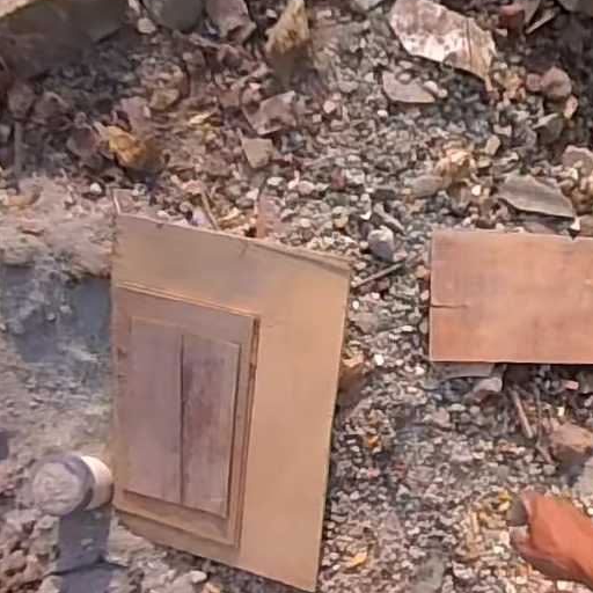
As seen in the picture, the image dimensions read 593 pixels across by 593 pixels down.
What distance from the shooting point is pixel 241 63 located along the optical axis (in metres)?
1.078

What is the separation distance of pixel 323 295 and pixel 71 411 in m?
0.515

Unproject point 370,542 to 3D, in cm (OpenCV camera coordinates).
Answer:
(12.2, 40.4, 108.1)

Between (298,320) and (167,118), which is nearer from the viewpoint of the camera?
(298,320)

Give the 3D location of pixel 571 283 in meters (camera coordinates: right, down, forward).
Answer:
(0.432, -0.018, 1.054)

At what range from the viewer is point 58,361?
3.801ft

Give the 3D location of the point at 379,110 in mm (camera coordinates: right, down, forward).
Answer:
(126, -268, 1045)

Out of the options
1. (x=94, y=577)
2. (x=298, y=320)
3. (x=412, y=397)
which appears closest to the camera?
(x=298, y=320)

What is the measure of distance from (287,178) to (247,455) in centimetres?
41.8

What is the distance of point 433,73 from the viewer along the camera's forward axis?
1.041m

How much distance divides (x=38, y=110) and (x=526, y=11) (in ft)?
2.473

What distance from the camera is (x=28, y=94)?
43.70 inches

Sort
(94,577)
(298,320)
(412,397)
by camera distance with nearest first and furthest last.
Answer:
(298,320) < (412,397) < (94,577)

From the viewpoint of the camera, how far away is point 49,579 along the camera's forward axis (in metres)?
1.159

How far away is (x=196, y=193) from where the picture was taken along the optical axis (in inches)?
42.37

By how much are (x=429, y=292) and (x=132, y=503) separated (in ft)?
1.967

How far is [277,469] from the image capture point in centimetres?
101.9

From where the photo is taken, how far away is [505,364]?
3.465 feet

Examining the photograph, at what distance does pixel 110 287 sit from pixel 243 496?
37.4cm

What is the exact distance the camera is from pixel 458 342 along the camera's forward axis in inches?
40.22

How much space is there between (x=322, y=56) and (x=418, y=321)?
16.32 inches

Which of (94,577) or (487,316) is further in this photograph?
(94,577)
